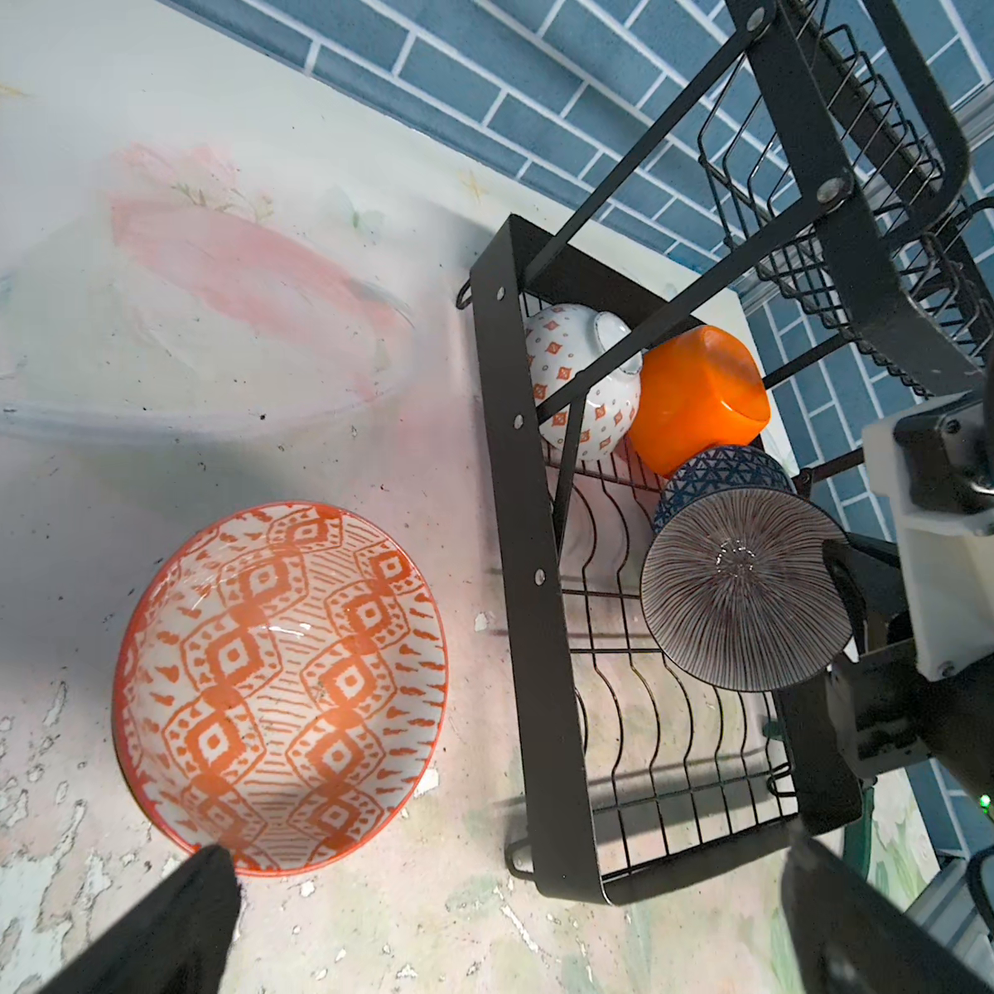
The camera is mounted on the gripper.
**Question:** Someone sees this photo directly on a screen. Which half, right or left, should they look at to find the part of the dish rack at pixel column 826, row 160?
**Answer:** Right.

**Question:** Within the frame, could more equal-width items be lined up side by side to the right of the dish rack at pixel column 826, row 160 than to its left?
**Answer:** No.

